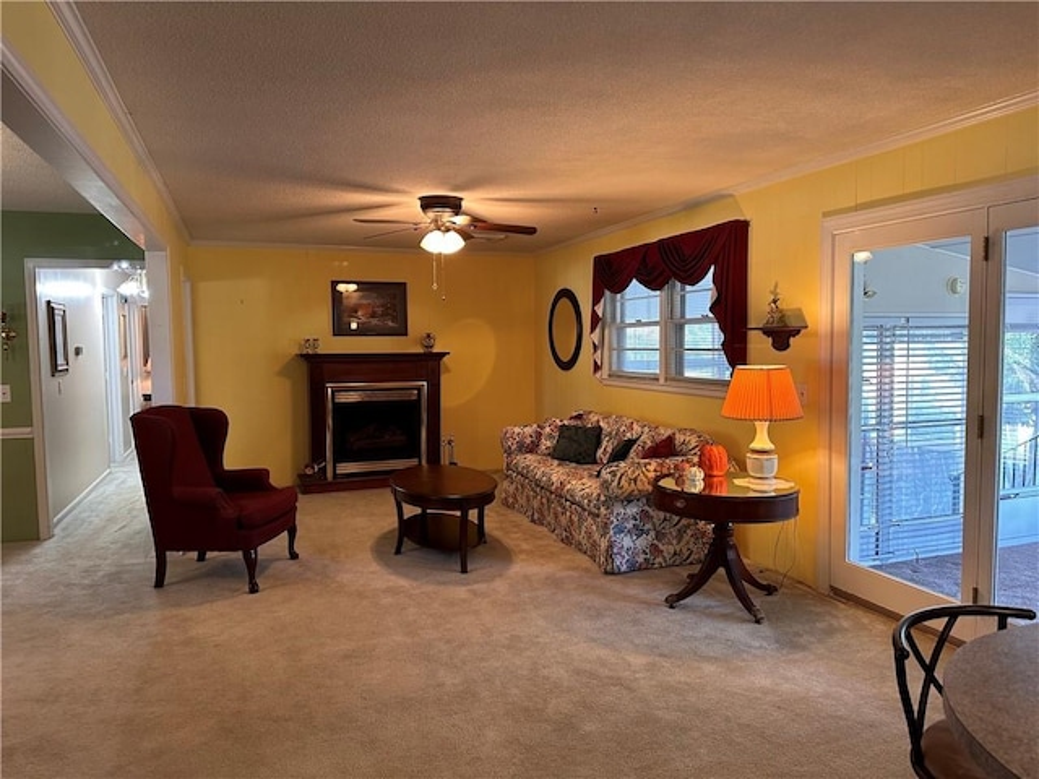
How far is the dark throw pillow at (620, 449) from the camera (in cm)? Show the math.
Edge pixels: (606, 463), (638, 438)
Real span ≈ 29.4 cm
Apparent span = √((638 − 606)² + (463 − 438)²) = 41 px
Focal length ≈ 720 px
Distance from the camera = focal length × real span ÷ apparent span = 720 × 29.4 ÷ 41 = 516.3 cm
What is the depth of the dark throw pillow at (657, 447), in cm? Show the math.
Edge pixels: (642, 456), (675, 444)
Real span ≈ 22.8 cm
Apparent span = √((675 − 642)² + (456 − 444)²) = 35 px
Distance from the camera = focal length × real span ÷ apparent span = 720 × 22.8 ÷ 35 = 469.0 cm
